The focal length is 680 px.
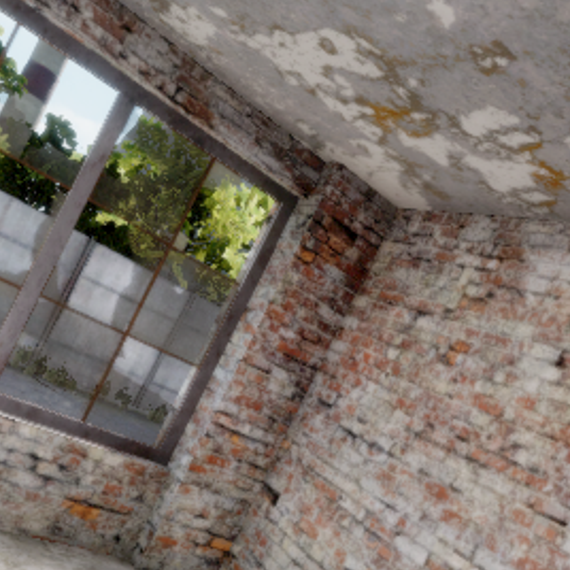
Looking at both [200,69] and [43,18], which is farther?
[200,69]

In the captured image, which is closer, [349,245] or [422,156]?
[422,156]

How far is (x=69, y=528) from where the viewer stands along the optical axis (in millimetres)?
4653

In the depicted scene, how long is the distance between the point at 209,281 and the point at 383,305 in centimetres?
2124

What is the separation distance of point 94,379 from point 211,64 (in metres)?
16.1

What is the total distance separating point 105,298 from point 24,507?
15.1m

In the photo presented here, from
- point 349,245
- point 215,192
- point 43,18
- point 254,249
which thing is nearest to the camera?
point 43,18

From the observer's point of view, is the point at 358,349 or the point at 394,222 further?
the point at 394,222

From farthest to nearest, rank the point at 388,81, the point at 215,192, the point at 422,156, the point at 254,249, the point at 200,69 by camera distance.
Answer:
the point at 215,192
the point at 254,249
the point at 200,69
the point at 422,156
the point at 388,81

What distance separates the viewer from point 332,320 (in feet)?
16.9

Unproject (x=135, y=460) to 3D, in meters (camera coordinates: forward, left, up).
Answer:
(4.81, 1.02, -1.25)

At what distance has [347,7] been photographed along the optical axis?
3.13 m

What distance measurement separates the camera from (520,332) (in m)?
3.70

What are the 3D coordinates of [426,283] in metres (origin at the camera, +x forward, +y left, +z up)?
(4.58, -0.97, -0.01)

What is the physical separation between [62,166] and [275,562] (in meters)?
22.8

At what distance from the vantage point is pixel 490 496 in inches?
130

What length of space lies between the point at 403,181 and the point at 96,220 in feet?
78.3

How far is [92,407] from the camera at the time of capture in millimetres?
17473

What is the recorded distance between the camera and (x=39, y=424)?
4630 mm

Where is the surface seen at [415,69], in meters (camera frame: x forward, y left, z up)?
(3.27, -0.62, 0.94)

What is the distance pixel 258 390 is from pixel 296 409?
362mm

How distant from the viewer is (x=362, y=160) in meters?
4.76

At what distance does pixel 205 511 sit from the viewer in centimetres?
486
